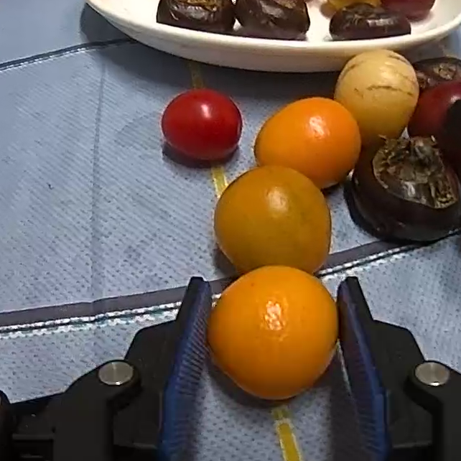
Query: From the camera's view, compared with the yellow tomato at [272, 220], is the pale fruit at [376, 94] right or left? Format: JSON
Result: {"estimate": "right"}
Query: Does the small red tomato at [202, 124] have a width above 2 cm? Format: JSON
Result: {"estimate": true}
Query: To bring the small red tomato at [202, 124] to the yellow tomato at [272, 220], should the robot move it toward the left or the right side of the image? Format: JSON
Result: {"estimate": "right"}
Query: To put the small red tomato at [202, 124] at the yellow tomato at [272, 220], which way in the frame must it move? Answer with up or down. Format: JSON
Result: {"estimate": "down"}
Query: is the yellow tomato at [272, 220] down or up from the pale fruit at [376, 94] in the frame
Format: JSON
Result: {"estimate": "down"}
